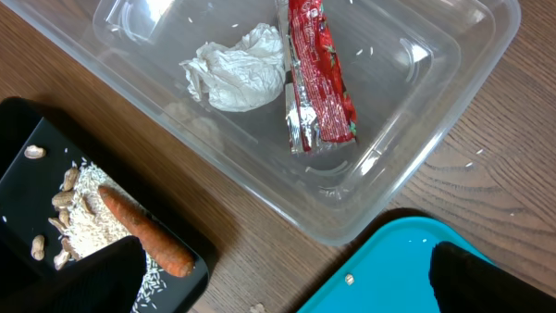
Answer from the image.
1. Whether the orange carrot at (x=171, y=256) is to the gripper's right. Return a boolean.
false
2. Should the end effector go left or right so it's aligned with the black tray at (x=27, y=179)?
Pretty sure it's left.
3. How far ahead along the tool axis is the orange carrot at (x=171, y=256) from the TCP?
Approx. 142mm.
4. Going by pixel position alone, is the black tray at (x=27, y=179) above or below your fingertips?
The black tray at (x=27, y=179) appears above the fingertips in the image.
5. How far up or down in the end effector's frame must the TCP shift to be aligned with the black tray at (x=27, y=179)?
It's 106mm down.
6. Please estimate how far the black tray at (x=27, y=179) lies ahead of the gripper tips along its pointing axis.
About 211mm, forward only.
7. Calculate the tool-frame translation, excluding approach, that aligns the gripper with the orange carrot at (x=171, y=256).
Shift 112mm to the left and 149mm down.
